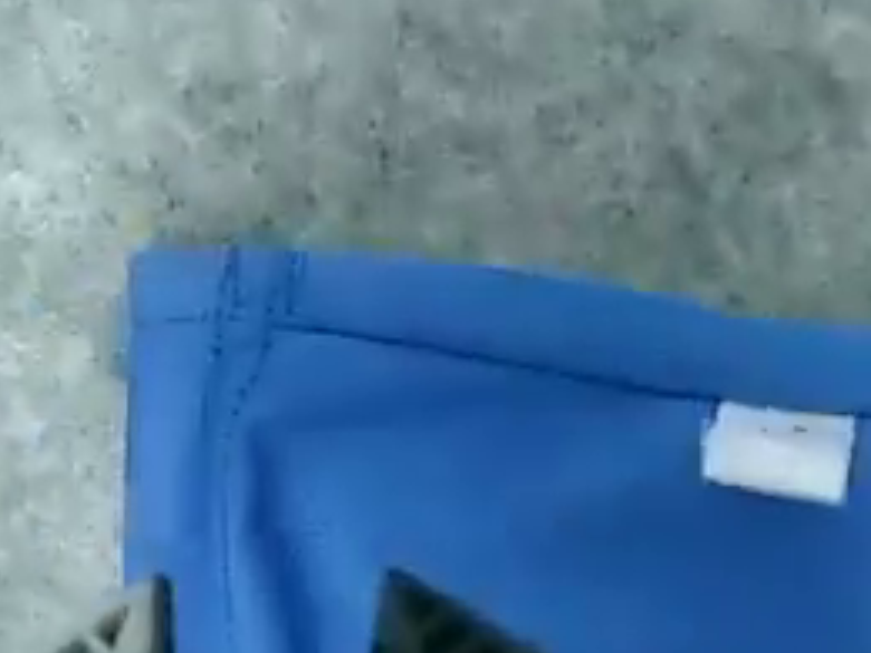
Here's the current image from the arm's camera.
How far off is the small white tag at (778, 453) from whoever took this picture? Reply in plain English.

The small white tag at (778, 453) has a depth from the camera of 15.5 centimeters.

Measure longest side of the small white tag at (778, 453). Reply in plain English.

Tip to tip, the small white tag at (778, 453) measures about 1.5 centimeters.

